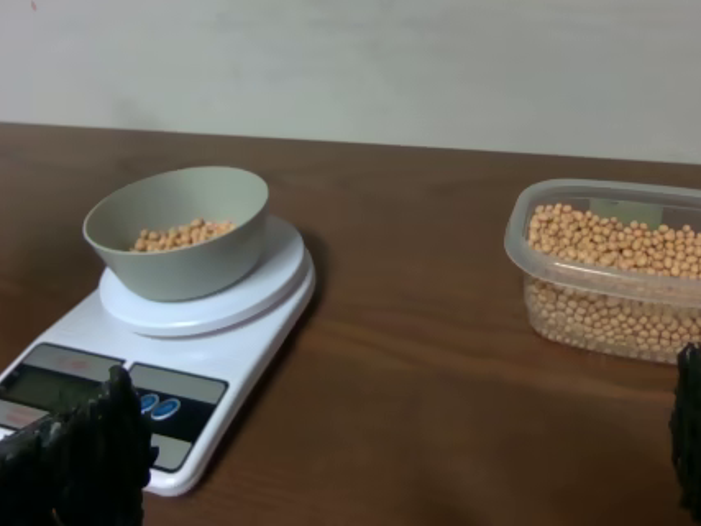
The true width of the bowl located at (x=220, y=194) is 113 mm.
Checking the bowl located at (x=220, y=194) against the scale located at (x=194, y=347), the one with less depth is the scale.
